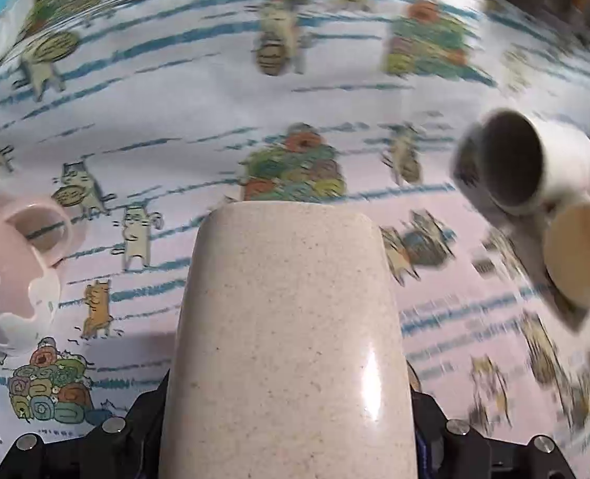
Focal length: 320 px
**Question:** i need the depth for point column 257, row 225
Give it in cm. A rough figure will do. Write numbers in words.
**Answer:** Nine centimetres.

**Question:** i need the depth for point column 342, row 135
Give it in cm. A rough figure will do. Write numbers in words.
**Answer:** Twenty-two centimetres.

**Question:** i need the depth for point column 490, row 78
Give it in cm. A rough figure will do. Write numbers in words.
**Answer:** Twenty centimetres.

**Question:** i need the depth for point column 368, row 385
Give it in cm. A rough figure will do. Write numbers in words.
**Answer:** Seven centimetres.

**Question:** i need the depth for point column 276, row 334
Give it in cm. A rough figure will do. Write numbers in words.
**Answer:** Seven centimetres.

